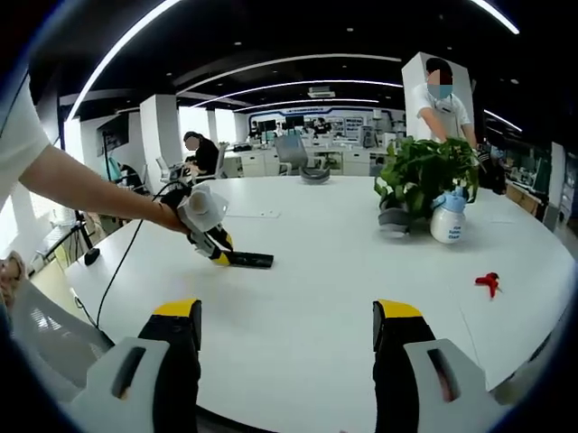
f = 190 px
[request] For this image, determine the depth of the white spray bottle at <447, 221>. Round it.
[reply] Depth: 37 centimetres.
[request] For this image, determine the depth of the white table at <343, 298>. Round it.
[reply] Depth: 31 centimetres.
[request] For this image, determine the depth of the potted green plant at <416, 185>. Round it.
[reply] Depth: 44 centimetres.
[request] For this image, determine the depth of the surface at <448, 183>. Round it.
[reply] Depth: 39 centimetres.
